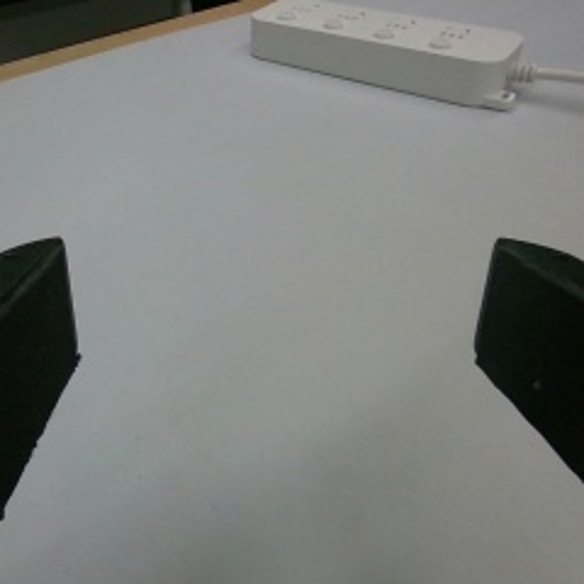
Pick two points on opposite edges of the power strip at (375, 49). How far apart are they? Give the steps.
Physical size ≈ 19.8 cm
Opposite edges: (253, 30), (510, 72)
Size in pixels = √((510 - 253)² + (72 - 30)²) = 260 px
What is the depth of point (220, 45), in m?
0.48
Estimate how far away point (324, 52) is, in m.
0.41
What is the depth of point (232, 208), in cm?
28.8
